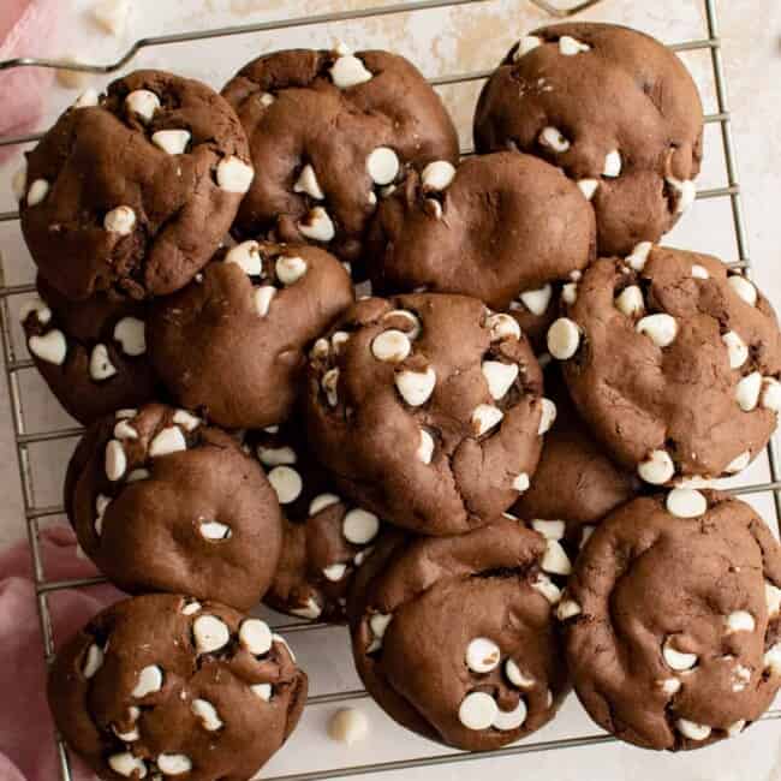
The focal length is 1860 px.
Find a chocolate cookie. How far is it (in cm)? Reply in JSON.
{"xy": [176, 690], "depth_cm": 50.1}
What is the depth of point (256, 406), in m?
0.516
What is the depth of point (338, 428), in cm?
50.1
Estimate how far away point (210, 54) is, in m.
0.607
